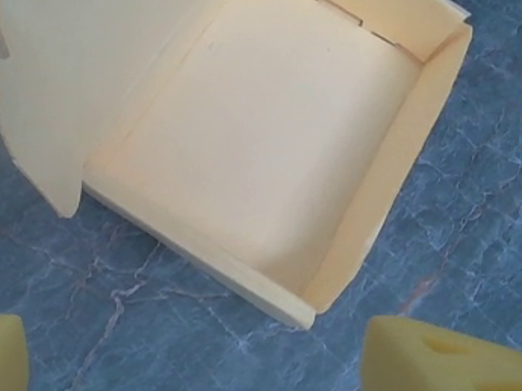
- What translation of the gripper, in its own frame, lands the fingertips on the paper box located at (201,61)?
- right 3 mm, down 25 mm, forward 198 mm
